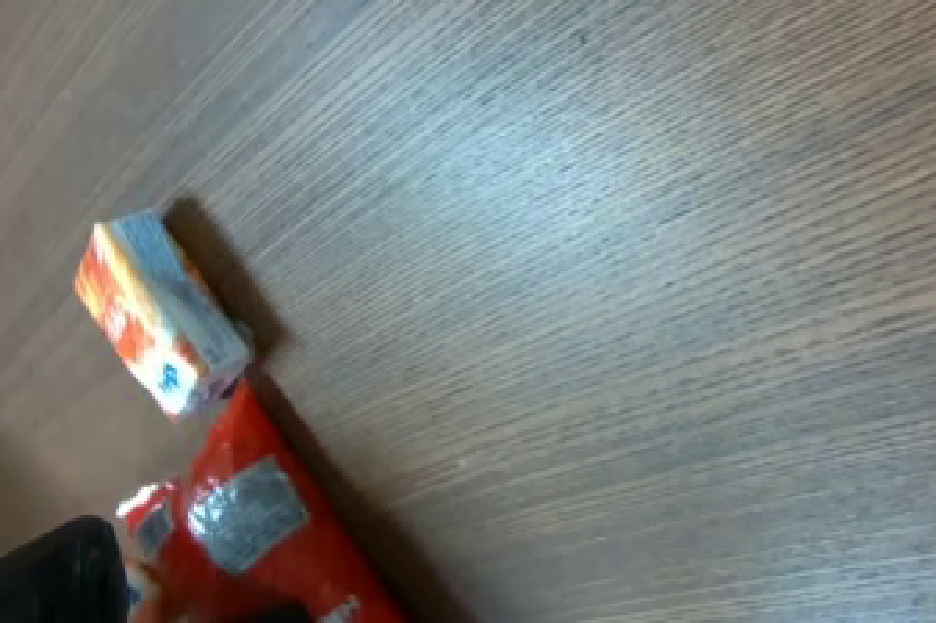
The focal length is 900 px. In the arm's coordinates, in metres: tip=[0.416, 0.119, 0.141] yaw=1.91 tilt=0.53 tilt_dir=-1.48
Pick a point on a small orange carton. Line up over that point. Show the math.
Small orange carton: pixel (142, 292)
Spot straight below the gripper: (867, 215)
Gap right in the picture ≈ -0.251 m
Gap up in the picture ≈ -0.060 m
Picture right, in the arm's axes = (cos(yaw), sin(yaw)) = (cos(1.91), sin(1.91)) = (-0.333, 0.943)
Picture up, in the arm's axes = (-sin(yaw), cos(yaw)) = (-0.943, -0.333)
Move = gap right × picture right + gap up × picture up = -0.251 × (-0.333, 0.943) + (-0.060) × (-0.943, -0.333) = (0.140, -0.217) m
Target = tip + move = (0.416, 0.119) + (0.140, -0.217) = (0.556, -0.098) m
Length of the move = √(0.140² + (-0.217)²) = 0.258 m
Lined up before moving (within 0.02 m)? 0.258 ≥ 0.02, so no
